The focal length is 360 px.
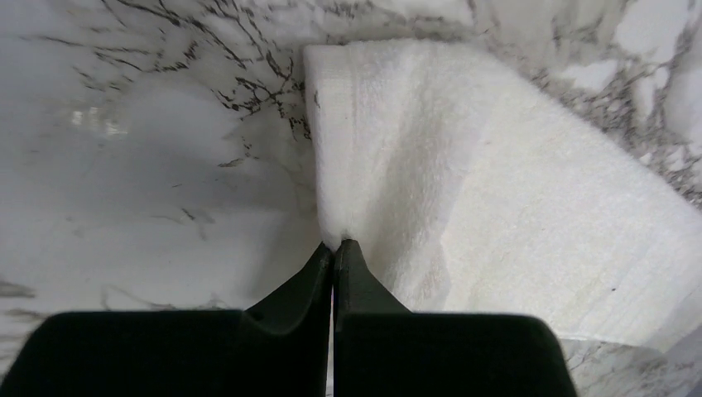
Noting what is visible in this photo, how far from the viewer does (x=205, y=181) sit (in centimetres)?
14.1

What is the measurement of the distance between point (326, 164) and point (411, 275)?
0.302ft

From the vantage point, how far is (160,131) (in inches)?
4.94

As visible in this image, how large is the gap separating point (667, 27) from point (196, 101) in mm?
243

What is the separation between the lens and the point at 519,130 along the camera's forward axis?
0.186m

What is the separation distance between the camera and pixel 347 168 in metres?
0.156

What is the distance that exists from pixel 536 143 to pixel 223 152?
16.1 cm

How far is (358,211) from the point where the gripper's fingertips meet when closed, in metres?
0.025

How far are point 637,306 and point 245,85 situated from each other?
0.416m

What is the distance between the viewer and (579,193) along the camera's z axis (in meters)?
0.229

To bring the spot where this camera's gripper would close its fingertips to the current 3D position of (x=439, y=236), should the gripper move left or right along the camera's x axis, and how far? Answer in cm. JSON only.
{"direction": "right", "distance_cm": 5.5}

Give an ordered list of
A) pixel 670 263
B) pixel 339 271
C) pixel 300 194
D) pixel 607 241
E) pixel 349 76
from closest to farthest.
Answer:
pixel 339 271
pixel 349 76
pixel 300 194
pixel 607 241
pixel 670 263

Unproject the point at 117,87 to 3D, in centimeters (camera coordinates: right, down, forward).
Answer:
(-7.6, -3.7, 11.5)

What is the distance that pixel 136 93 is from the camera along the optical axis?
0.117 m

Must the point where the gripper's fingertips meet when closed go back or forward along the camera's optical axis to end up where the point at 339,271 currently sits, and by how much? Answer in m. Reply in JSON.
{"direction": "back", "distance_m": 0.043}

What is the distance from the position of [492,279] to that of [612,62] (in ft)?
0.476

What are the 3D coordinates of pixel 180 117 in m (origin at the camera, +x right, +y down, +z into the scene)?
(-0.061, -0.030, 0.126)

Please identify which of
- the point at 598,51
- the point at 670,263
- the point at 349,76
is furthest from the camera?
the point at 670,263

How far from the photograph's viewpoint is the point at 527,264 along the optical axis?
247mm

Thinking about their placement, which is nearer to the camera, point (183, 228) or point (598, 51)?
point (183, 228)

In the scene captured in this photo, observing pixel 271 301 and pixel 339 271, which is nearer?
pixel 271 301

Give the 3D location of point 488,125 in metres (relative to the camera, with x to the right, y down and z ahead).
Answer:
(0.066, -0.038, 0.177)

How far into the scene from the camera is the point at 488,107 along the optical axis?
6.72 inches

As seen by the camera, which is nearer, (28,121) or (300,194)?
(28,121)

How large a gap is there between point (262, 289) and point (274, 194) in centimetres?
5.3

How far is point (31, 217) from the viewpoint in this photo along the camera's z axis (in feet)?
0.406

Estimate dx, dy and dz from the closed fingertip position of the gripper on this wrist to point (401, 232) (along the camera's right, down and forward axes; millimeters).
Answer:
(32, -3, 38)
